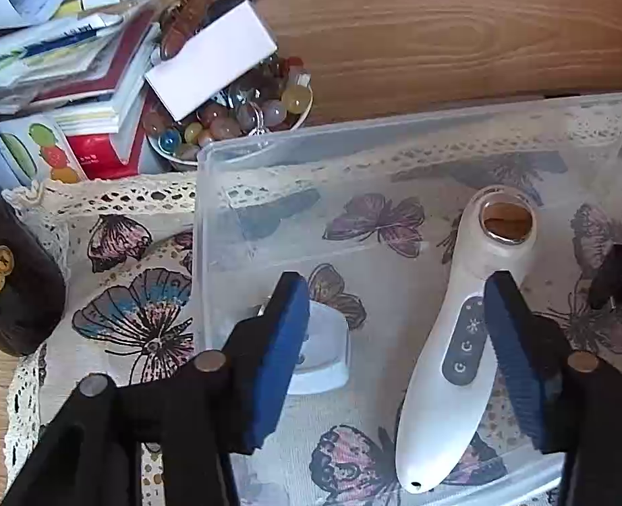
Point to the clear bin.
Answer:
[236, 173]

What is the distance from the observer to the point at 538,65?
297mm

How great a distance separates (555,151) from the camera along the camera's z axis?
25.2cm

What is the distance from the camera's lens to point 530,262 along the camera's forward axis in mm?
174

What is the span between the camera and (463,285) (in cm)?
17.6

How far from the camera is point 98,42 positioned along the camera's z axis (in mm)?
154

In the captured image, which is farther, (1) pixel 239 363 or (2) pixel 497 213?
(2) pixel 497 213

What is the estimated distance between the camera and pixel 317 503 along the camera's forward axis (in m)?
0.150

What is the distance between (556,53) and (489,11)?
0.288 feet

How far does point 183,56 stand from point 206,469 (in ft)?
0.666

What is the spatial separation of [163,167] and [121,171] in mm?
30

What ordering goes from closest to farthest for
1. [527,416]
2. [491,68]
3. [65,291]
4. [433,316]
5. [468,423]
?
[527,416]
[468,423]
[433,316]
[65,291]
[491,68]

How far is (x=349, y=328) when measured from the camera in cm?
19.7

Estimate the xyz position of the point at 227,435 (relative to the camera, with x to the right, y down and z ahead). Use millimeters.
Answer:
(-17, 34, 71)

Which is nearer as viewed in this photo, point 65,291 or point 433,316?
point 433,316

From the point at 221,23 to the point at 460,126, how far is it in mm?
136

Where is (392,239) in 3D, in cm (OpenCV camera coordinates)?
(4.5, -0.7, 22.6)

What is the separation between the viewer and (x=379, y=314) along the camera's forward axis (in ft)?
0.653
